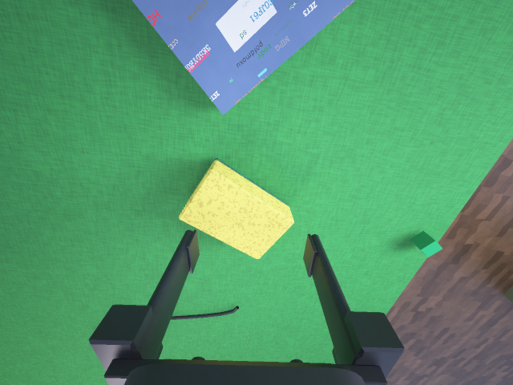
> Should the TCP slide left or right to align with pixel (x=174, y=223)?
left
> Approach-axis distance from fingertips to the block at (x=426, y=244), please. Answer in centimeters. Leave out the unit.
8.0
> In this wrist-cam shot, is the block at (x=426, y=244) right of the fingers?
yes
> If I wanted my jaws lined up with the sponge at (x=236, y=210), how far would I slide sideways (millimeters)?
left 16
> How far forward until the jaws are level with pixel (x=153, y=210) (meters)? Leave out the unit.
0.085
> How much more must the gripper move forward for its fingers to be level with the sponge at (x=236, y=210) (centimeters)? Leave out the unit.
5.1
